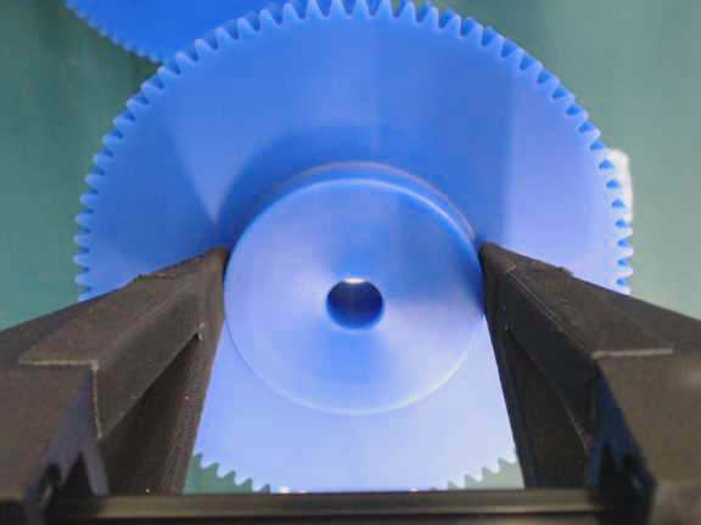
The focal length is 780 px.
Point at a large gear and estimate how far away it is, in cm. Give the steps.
Location: (338, 141)
Endpoints: (219, 347), (568, 91)
Apparent span = sqrt((568 - 219)^2 + (347 - 91)^2) = 433 px
True span: about 8.8 cm
Depth = focal length * true span / apparent span = 780 * 8.8 / 433 = 15.9 cm
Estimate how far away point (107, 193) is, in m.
0.159
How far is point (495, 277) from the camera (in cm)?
14.3
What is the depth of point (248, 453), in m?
0.174
